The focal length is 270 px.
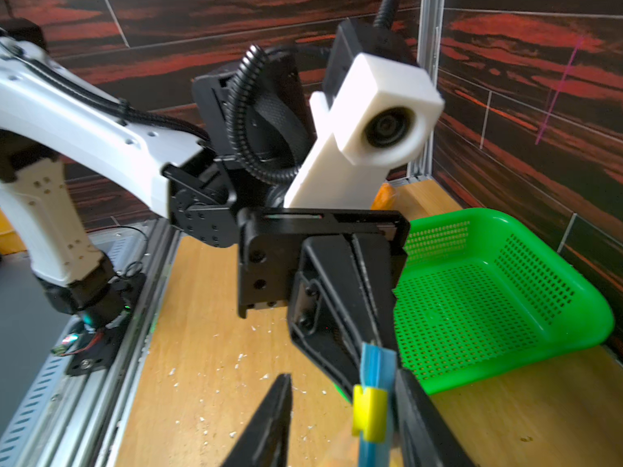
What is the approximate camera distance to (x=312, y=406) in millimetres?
393

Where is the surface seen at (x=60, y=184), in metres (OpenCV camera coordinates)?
(-0.310, -0.057, 0.372)

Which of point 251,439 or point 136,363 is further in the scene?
point 136,363

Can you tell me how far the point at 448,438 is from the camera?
0.065 meters

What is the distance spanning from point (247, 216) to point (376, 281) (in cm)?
7.3

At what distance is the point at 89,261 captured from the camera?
466mm

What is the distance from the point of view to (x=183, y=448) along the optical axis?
390 millimetres

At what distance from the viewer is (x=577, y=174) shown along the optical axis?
353mm

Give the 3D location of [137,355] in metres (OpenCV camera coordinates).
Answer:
(-0.299, 0.199, 0.511)

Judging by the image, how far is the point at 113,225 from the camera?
0.816 metres

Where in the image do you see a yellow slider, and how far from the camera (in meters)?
(370, 413), 0.095 meters

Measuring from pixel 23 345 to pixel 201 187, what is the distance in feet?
1.958

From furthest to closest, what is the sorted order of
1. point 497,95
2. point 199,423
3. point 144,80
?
1. point 144,80
2. point 497,95
3. point 199,423

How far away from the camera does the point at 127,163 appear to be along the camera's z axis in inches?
9.56

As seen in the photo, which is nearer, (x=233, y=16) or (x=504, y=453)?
(x=504, y=453)

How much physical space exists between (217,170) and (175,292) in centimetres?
45.3

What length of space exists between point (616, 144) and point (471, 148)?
0.289 m

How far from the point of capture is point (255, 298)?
6.13 inches

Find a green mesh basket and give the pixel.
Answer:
[490, 368]
